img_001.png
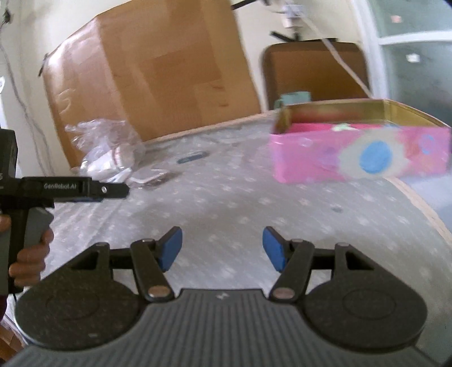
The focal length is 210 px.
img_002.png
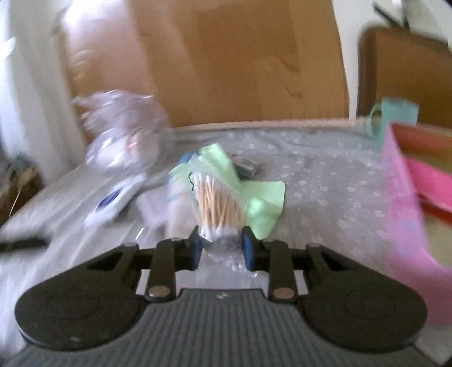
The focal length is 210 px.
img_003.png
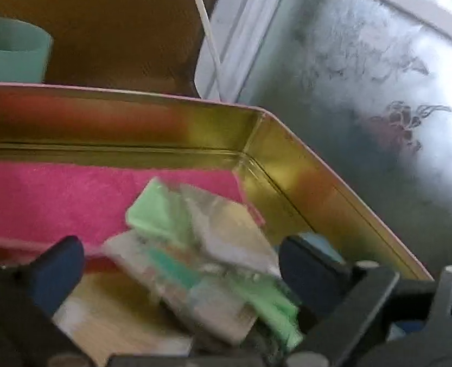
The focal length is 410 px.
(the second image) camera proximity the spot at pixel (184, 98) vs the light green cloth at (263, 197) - The light green cloth at (263, 197).
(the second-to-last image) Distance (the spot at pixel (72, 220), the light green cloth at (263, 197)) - 32.3 cm.
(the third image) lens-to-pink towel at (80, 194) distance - 28.6 cm.
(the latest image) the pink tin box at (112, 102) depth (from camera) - 33.2 cm.
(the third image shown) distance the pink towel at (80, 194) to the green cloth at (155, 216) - 5.9 cm.
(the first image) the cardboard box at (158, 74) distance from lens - 55.7 cm.
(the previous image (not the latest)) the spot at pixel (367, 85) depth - 30.1 cm.
